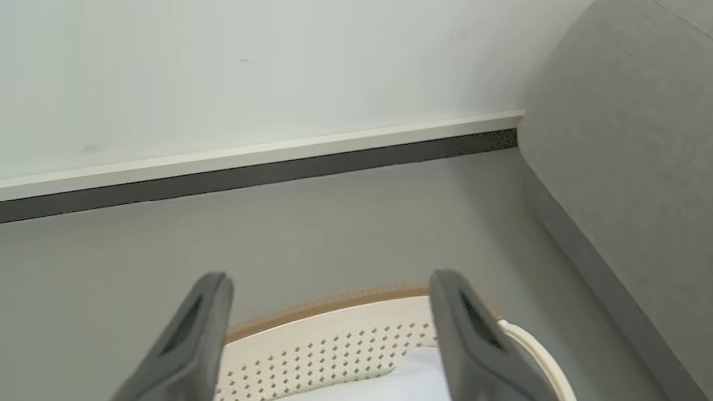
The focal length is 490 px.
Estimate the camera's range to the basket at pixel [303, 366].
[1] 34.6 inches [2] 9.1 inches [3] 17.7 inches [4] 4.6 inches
[3] 17.7 inches
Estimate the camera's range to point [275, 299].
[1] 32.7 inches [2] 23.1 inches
[2] 23.1 inches
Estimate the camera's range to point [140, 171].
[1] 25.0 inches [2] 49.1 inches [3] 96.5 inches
[1] 25.0 inches
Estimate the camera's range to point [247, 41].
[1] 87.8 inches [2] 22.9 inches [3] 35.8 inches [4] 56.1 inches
[2] 22.9 inches
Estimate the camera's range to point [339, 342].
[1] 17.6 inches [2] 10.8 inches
[1] 17.6 inches
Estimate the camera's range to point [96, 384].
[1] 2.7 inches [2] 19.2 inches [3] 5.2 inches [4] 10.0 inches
[2] 19.2 inches
